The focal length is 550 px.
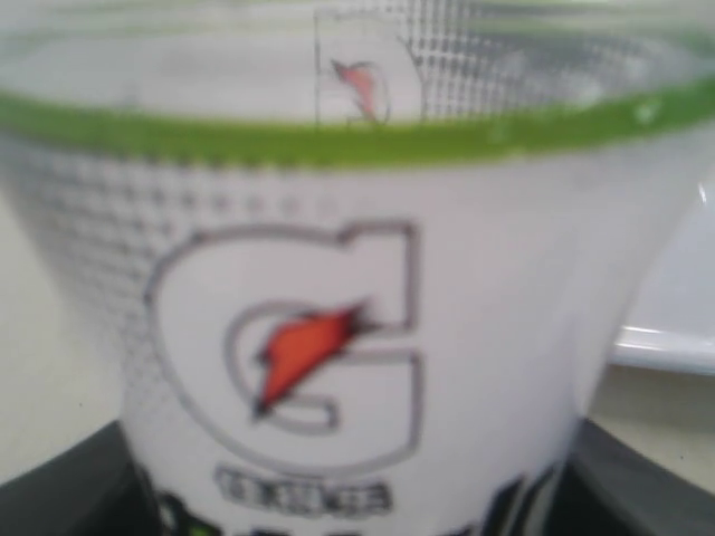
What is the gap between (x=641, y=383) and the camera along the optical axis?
0.175 meters

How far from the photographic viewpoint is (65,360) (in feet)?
0.670

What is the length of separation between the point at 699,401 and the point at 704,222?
76 millimetres

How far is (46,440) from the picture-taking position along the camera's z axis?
7.23 inches

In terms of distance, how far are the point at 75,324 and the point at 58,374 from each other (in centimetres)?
2.2

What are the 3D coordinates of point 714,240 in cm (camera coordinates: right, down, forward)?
(13.4, -0.1, 20.7)

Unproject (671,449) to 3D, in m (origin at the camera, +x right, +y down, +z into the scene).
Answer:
(0.092, 0.060, 0.161)

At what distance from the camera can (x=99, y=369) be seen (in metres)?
0.200

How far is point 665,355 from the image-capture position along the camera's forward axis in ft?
0.565

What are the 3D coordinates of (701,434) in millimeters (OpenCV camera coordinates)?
(102, 56, 163)

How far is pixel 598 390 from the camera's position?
0.175 m

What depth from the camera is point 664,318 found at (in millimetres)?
187

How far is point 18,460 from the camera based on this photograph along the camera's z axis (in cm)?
18.0

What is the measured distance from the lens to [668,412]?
6.63 inches
